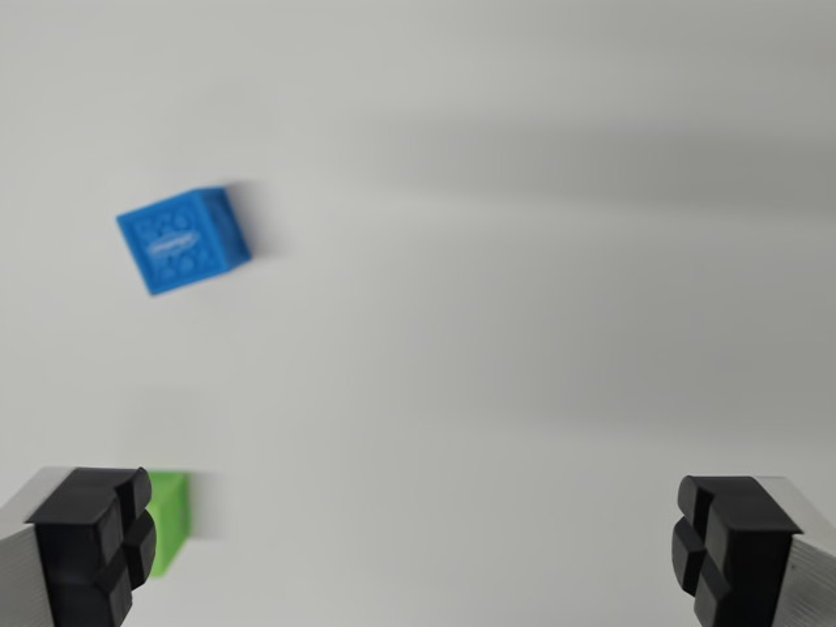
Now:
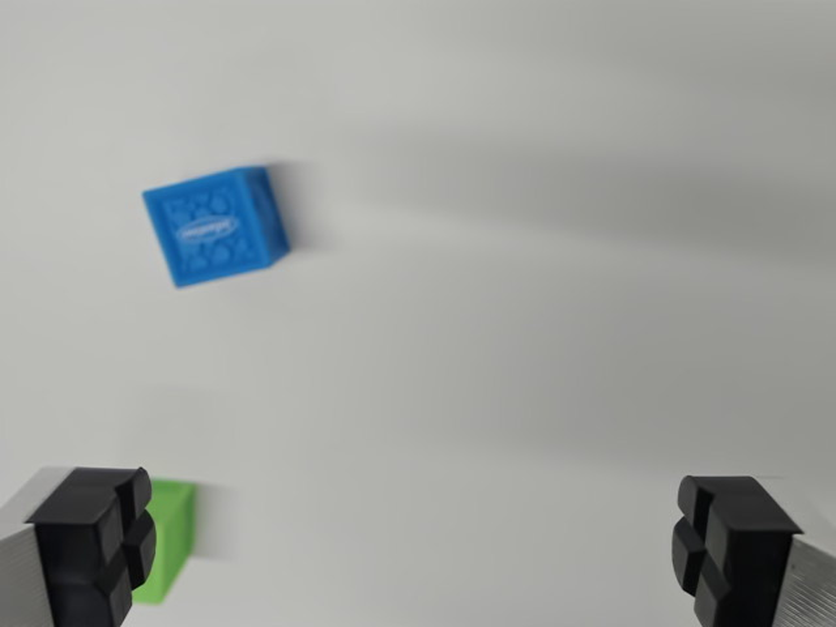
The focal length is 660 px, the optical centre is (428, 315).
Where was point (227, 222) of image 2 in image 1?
[190, 236]
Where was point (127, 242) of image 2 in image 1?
[109, 262]
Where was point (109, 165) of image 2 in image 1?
[88, 196]
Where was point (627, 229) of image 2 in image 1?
[544, 214]
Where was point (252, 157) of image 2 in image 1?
[211, 179]
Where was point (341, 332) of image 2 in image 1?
[303, 326]
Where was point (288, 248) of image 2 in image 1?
[248, 256]
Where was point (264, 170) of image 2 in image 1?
[222, 190]
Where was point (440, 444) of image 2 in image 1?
[400, 419]
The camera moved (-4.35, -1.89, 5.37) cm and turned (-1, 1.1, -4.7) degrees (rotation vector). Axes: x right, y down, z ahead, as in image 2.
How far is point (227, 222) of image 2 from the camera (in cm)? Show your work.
Match in image 1: (190, 236)
Lens distortion: small
Corrected for the turn = (190, 236) rotated by (1, -1.1, 4.7) degrees = (183, 204)
Shift in x = 183 - 227 = -44 px
Pixels from centre = 183 - 428 = -245 px
Depth = (focal length * move right - pixels from centre * move ahead) / shift = (660 * (-4.35) - (-245) * 5.37) / (-44) = (-2871 - (-1315.65)) / (-44) = -1555.35 / (-44) = 35.3 cm
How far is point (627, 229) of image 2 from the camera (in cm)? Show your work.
Match in image 1: (544, 214)
Lens distortion: small
Corrected for the turn = (544, 214) rotated by (1, -1.1, 4.7) degrees = (540, 212)
Shift in x = 540 - 627 = -87 px
Pixels from centre = 540 - 428 = 112 px
Depth = (focal length * move right - pixels from centre * move ahead) / shift = (660 * (-4.35) - 112 * 5.37) / (-87) = (-2871 - 601.44) / (-87) = -3472.44 / (-87) = 39.9 cm
